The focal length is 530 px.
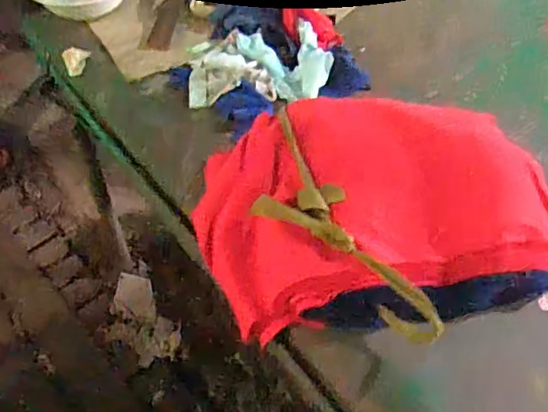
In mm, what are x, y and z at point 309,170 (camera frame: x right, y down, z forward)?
(44, -44, 673)

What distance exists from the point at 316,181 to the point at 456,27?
19.24 inches

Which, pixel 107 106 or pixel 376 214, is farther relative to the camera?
pixel 107 106

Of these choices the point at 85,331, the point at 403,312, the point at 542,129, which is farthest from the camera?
the point at 85,331

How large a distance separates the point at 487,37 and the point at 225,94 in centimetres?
49.0

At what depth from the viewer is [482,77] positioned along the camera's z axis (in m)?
0.93

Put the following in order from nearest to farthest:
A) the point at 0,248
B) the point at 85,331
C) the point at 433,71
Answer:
1. the point at 433,71
2. the point at 85,331
3. the point at 0,248

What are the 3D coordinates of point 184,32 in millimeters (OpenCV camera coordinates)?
(-163, -317, 973)

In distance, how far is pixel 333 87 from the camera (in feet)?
2.88

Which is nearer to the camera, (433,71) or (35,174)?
(433,71)

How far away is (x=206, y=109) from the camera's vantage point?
33.70 inches

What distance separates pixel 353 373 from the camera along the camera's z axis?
1.960 ft

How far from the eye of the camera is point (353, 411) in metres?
0.59

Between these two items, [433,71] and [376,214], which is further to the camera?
[433,71]

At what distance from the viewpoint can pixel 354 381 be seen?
1.955 ft

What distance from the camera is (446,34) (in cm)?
94.7

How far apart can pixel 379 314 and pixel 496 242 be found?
6.36 inches

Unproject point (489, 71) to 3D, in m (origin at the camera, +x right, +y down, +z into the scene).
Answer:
(0.378, -0.236, 0.935)

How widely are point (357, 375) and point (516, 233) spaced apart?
0.803 ft

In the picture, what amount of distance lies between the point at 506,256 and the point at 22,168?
1924mm

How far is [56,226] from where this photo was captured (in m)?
1.76

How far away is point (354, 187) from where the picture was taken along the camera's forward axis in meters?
0.66

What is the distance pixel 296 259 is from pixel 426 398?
7.97 inches
